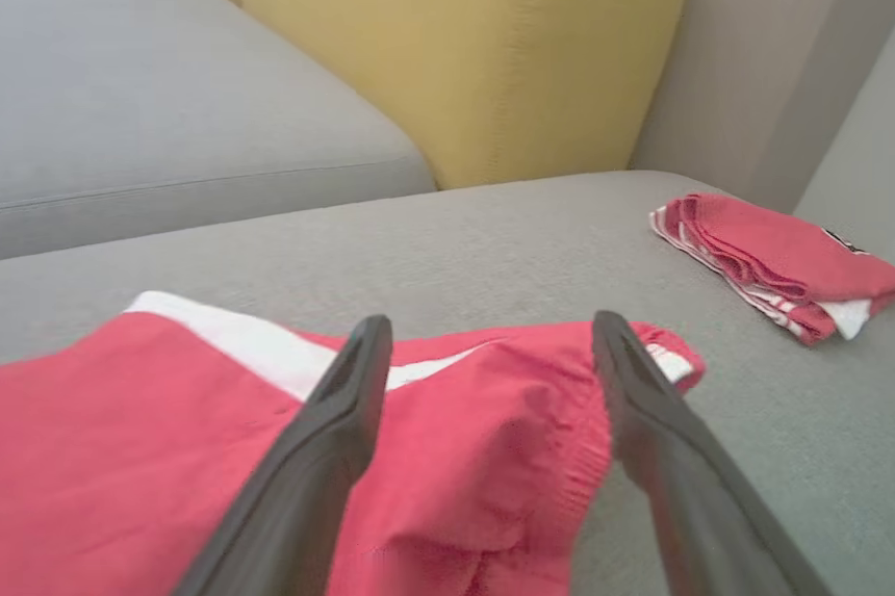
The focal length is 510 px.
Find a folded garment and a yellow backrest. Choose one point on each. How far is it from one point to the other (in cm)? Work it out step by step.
Folded garment: at (781, 257), depth ≈ 41.6 cm
Yellow backrest: at (468, 25), depth ≈ 60.7 cm
Offset across the image ≈ 39.3 cm
Depth offset = 60.7 − 41.6 = 19.1 cm
Distance = √(offset across the image² + depth offset²) = √(39.3² + 19.1²) = 43.7 cm
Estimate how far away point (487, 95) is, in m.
0.622
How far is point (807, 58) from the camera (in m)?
0.615
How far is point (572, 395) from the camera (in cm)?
18.2
